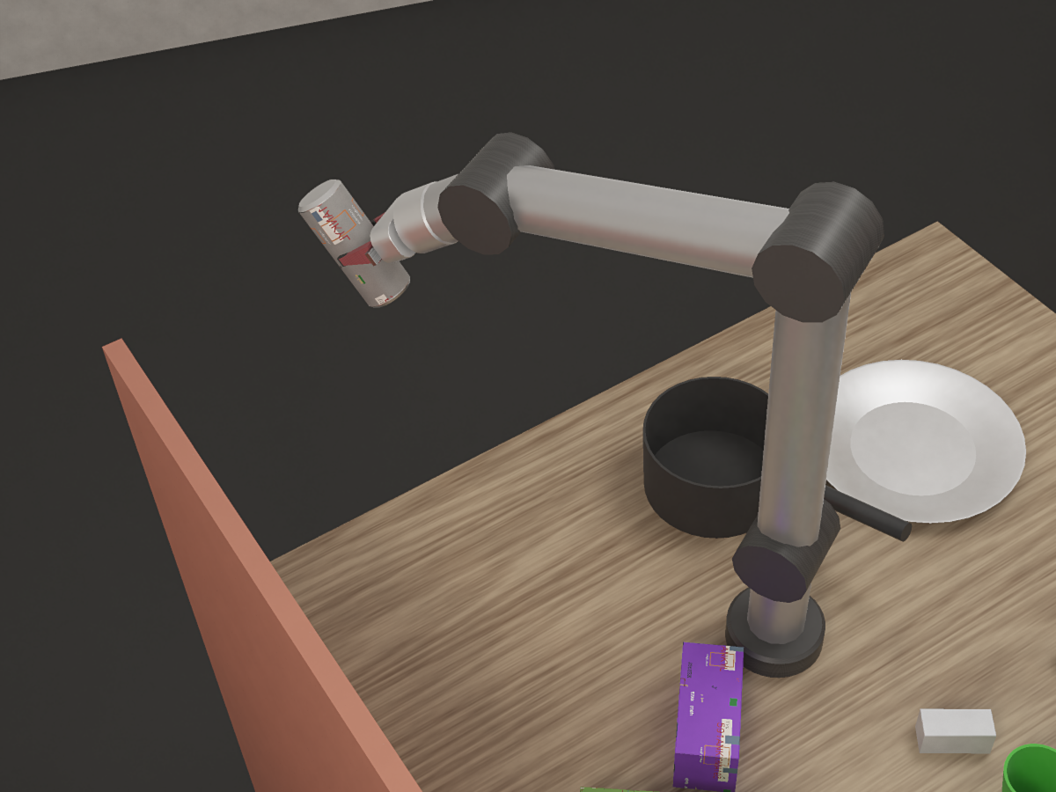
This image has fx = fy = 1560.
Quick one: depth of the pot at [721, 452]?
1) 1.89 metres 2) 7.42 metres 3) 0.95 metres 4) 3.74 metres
1
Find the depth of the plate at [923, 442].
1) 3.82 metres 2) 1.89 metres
2
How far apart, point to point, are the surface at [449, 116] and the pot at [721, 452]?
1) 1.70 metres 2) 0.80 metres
1
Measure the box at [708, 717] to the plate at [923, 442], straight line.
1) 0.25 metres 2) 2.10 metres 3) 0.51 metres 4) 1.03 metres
3
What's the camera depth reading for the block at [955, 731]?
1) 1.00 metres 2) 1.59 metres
2
